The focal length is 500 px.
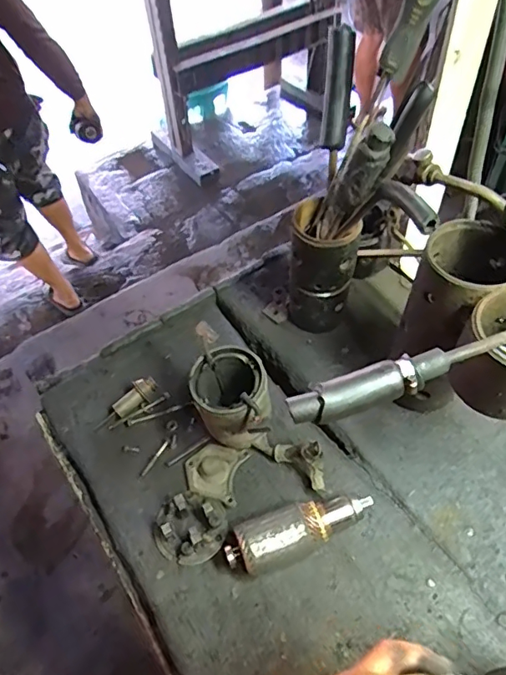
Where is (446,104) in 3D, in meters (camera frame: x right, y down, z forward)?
(0.202, -0.244, 0.526)

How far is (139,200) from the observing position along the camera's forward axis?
2.67 meters

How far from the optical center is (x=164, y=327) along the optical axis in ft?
2.39

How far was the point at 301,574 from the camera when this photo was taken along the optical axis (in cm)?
53.4

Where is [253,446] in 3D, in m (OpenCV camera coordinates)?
(0.001, 0.132, 0.609)

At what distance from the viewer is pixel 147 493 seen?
0.60 meters

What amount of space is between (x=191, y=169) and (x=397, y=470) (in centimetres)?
248.6

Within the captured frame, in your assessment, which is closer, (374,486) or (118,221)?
(374,486)

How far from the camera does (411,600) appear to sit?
0.50 meters

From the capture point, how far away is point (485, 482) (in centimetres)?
56.3

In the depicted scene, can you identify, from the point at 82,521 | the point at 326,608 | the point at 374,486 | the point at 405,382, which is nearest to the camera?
the point at 405,382

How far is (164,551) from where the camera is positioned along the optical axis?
1.786ft

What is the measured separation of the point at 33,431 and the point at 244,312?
1.16 metres

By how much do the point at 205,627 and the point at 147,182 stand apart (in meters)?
2.63

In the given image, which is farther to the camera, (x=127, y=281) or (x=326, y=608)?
(x=127, y=281)

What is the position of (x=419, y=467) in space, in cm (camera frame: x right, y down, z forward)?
(19.2, 15.0, 57.9)

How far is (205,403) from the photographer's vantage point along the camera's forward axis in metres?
0.54

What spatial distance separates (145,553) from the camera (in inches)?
21.59

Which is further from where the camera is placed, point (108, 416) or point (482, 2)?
point (108, 416)

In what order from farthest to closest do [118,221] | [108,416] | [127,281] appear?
[118,221] > [127,281] > [108,416]

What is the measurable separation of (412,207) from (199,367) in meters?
0.28

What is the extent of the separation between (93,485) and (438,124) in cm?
57.3

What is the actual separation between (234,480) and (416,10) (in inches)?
20.01
